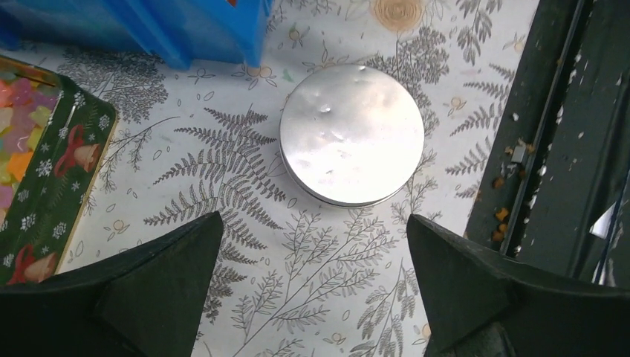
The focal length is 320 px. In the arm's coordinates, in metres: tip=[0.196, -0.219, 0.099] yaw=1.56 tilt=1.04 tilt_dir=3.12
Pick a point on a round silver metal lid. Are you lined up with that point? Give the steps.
Round silver metal lid: pixel (351, 122)
Going straight down, the gripper lands at: (312, 227)
Offset right in the image ≈ 0.021 m
Offset up in the image ≈ 0.056 m
Image right, in the arm's axes = (cos(yaw), sin(yaw)) = (cos(1.56), sin(1.56)) = (0.011, 1.000)
Image up, in the arm's axes = (-sin(yaw), cos(yaw)) = (-1.000, 0.011)
Move = offset right × image right + offset up × image up = 0.021 × (0.011, 1.000) + 0.056 × (-1.000, 0.011) = (-0.056, 0.022) m
Goal = tip + move = (0.196, -0.219) + (-0.056, 0.022) = (0.140, -0.197) m
Distance to move = √((-0.056)² + 0.022²) = 0.060 m
Lined up (within 0.02 m)? 0.060 ≥ 0.02, so no
